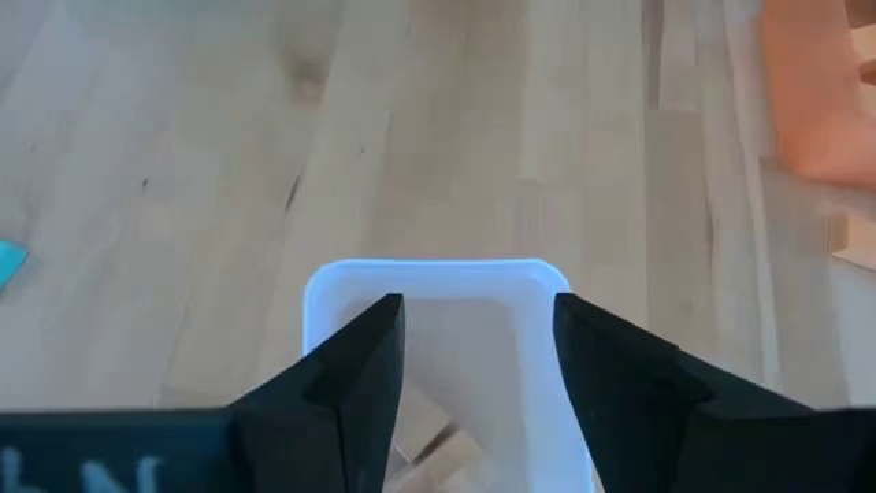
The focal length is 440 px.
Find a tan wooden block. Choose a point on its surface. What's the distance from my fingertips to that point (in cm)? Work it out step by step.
Where the fingertips would meet: pixel (481, 320), depth ≈ 10.9 cm
Tan wooden block: pixel (853, 230), depth ≈ 32.0 cm
Forward = object depth − fingertip depth = 32.0 − 10.9 = 21.1 cm
Right of the fingertips ≈ 29.6 cm
Down from the fingertips ≈ -2.9 cm
Distance = √(forward² + right² + down²) = √(21.1² + 29.6² + (-2.9)²) = 36.5 cm
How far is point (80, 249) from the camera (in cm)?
25.4
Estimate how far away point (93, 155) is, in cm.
27.3
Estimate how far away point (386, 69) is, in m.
0.32
